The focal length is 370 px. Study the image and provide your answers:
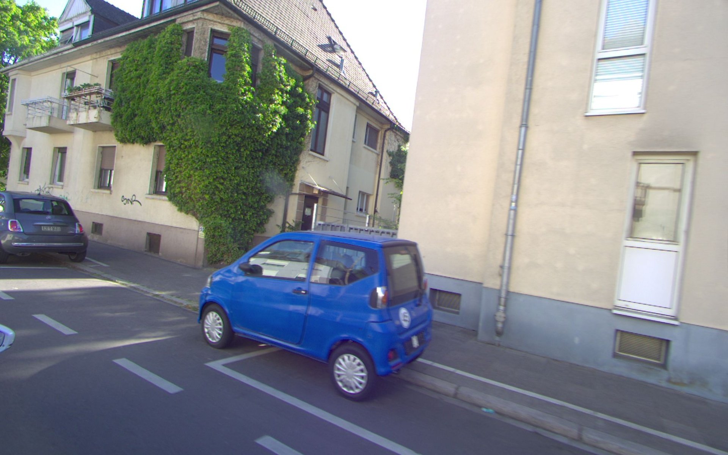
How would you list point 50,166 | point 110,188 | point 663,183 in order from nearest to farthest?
point 663,183 < point 110,188 < point 50,166

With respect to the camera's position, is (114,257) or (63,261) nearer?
(63,261)

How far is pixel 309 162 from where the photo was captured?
44.2 ft

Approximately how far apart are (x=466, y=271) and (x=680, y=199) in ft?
10.7

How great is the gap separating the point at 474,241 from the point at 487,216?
0.51m

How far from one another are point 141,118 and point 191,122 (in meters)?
2.49

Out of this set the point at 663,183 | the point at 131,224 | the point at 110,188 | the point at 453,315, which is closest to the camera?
the point at 663,183

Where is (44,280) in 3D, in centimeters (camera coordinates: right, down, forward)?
(-594, 77, 691)

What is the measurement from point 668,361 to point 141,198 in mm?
13616

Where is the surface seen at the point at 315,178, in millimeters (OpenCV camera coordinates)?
(-1872, -2128, 13851)

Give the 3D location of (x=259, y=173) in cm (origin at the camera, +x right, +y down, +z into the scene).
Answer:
(-333, -192, 1167)

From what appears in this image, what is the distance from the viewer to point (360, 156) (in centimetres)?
1700

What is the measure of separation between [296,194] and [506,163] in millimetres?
8402

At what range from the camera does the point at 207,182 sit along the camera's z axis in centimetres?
1018

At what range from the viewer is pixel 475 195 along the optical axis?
23.0 feet

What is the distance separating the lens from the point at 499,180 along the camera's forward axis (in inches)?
243

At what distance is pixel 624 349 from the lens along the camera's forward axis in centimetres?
539

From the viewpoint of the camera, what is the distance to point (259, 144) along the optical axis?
37.0 feet

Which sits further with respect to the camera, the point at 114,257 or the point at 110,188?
the point at 110,188

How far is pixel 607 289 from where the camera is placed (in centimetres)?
534

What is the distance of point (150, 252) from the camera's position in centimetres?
1179

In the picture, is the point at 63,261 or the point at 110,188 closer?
the point at 63,261

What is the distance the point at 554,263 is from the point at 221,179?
8.70m
